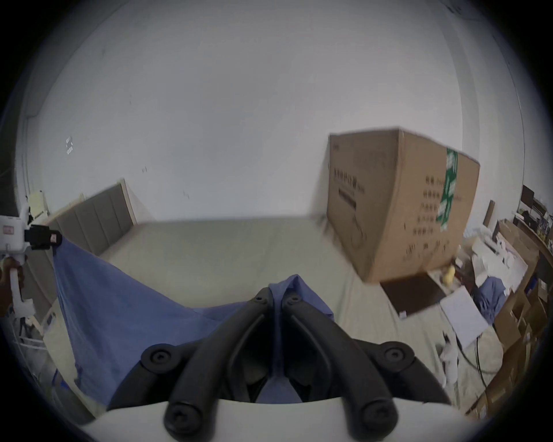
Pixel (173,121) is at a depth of 76.6 cm.
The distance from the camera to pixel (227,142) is 85.1 cm.
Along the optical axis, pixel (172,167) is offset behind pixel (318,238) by 12.2 cm.
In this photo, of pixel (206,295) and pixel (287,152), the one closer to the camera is pixel (206,295).
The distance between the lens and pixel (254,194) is 99.3 cm.
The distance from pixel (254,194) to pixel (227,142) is 35.8 cm.
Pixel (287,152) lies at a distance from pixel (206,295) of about 81.2 cm.
